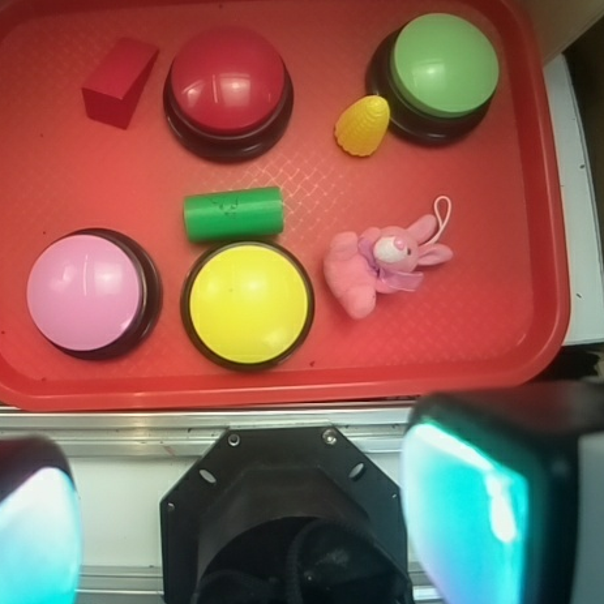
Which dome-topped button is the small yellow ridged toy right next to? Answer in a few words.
The green button
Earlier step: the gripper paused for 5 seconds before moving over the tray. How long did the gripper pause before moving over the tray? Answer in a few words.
5 seconds
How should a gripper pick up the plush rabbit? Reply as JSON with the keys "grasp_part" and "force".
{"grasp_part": "body", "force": "gentle"}
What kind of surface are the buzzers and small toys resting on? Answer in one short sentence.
They are resting on a red tray with a raised rim.
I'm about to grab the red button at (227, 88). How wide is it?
0.079 m.
